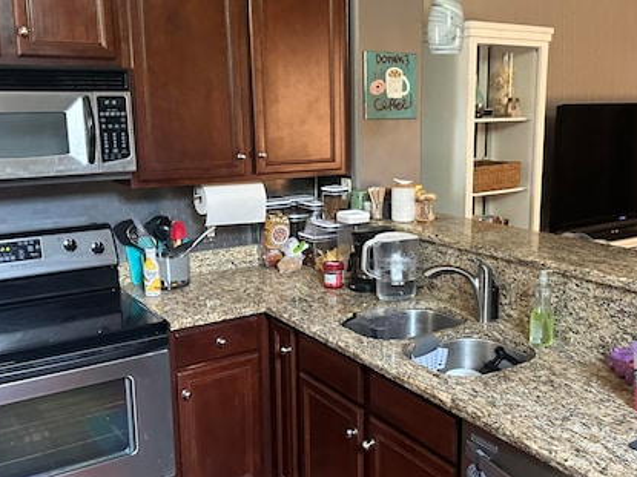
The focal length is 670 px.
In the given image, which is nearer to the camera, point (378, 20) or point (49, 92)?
point (49, 92)

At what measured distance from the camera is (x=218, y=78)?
2.59 meters

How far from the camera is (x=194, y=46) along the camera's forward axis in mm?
2515

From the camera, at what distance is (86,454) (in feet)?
7.40

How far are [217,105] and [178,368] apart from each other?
0.99 meters

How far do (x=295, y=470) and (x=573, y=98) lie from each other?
2899mm

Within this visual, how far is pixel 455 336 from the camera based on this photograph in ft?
7.24

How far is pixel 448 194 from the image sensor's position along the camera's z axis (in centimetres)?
325

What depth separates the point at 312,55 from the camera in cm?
278

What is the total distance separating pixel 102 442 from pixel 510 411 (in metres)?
1.38

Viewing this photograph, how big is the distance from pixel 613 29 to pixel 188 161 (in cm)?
309

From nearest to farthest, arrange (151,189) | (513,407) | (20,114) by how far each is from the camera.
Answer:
1. (513,407)
2. (20,114)
3. (151,189)

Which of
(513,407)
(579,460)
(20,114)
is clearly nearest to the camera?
(579,460)

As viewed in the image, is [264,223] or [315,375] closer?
[315,375]

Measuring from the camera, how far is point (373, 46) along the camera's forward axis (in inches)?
115

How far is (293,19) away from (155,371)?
1.46 metres

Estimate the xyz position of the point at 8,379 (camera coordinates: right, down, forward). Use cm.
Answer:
(-91, 41, 206)

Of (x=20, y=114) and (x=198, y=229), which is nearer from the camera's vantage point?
(x=20, y=114)

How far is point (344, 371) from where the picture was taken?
7.04 ft

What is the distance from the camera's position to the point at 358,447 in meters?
2.12

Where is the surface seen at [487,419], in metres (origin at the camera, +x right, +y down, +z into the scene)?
(0.41, 0.44, 1.59)

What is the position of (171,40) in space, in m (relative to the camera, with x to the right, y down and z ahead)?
(-0.53, -0.72, 2.47)

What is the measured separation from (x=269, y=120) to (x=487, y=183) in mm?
1252
